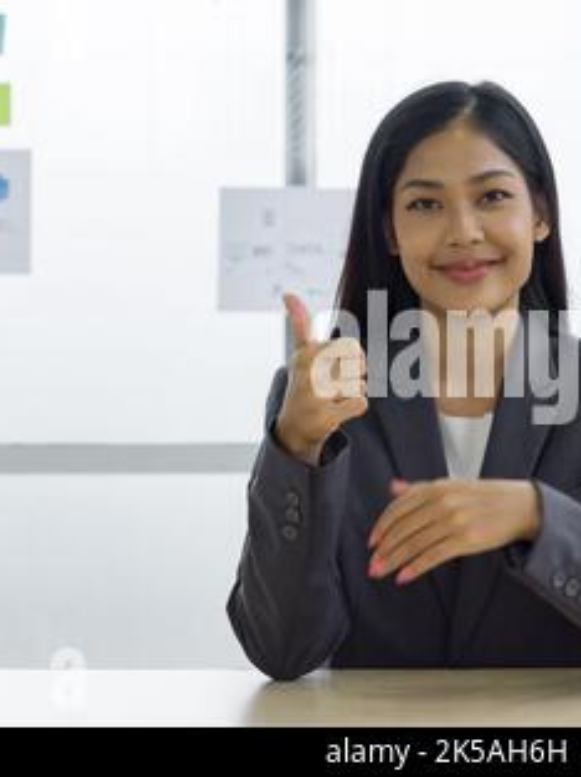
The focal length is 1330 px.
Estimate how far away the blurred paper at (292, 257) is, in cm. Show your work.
Edge pixels: (217, 249), (345, 249)
Physical span ≈ 27.9 cm
Span in pixels = 345 - 217 = 128 px
Depth = focal length × physical span / span in pixels = 1330 × 27.9 / 128 = 289.9 cm
